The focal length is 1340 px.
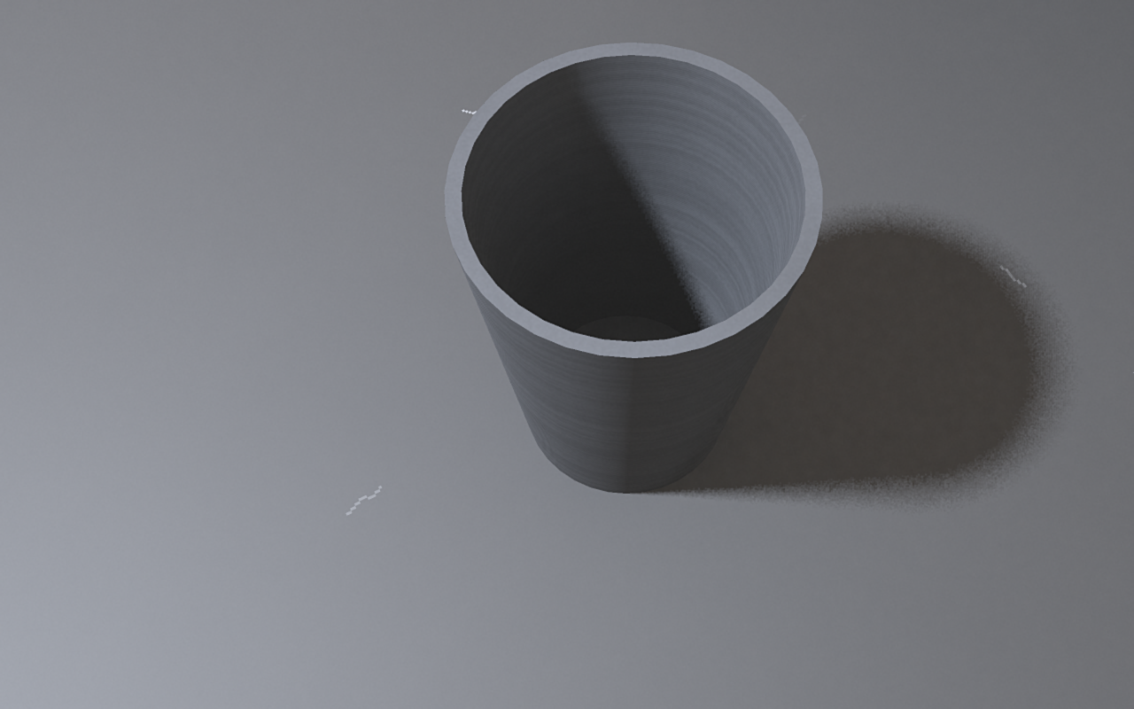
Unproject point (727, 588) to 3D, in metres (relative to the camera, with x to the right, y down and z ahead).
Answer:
(0.035, 0.051, 0.291)

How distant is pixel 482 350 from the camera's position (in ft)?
1.049

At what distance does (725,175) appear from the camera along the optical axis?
0.266 metres

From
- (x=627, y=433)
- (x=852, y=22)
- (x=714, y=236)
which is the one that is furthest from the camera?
(x=852, y=22)

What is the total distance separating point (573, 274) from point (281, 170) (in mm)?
93

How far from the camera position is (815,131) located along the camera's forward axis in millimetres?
347

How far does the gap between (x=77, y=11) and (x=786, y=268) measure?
23.9 cm

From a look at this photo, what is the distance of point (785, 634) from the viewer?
28.6cm

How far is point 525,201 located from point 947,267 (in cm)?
11.7

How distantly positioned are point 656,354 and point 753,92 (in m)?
0.057

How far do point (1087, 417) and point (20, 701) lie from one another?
0.244 metres

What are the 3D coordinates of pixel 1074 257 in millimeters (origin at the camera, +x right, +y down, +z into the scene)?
(124, -24, 328)

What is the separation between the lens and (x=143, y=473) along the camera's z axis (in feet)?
1.007

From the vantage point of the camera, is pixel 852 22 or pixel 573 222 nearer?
pixel 573 222

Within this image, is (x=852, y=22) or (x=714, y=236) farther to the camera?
(x=852, y=22)

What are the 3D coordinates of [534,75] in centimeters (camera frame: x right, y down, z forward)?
(-0.6, -5.2, 24.8)

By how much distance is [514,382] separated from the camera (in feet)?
0.881

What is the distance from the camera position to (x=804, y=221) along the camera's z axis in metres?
0.232

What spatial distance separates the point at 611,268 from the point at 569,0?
103 mm

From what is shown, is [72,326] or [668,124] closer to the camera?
[668,124]

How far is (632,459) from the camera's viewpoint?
276mm

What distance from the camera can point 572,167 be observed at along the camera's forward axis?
0.892 feet

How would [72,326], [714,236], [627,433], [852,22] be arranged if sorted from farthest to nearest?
1. [852,22]
2. [72,326]
3. [714,236]
4. [627,433]
